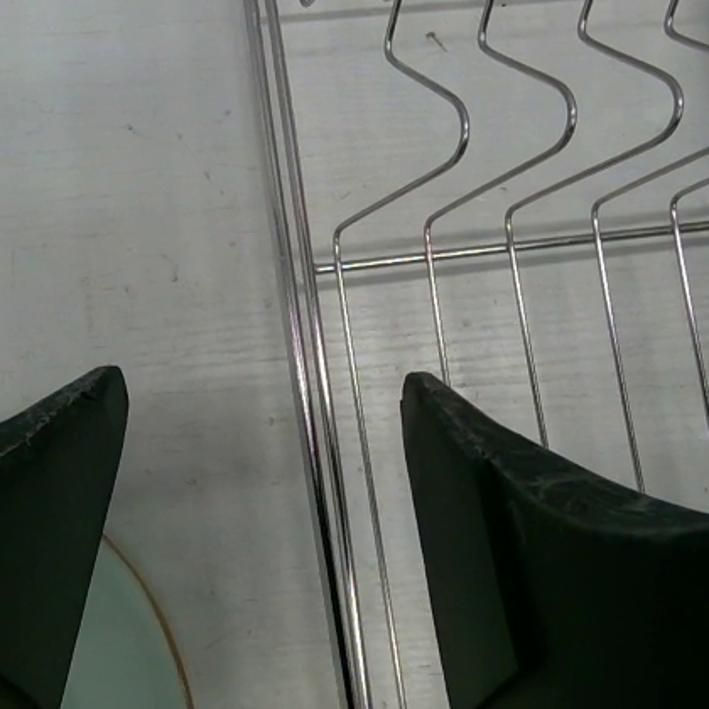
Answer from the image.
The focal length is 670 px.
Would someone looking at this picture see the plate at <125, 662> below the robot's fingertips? Yes.
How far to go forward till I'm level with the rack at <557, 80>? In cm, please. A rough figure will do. About 16 cm along the axis.
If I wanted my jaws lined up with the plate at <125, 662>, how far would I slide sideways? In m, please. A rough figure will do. Roughly 0.05 m left.
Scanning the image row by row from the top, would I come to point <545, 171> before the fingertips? Yes.
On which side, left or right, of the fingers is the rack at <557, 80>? right
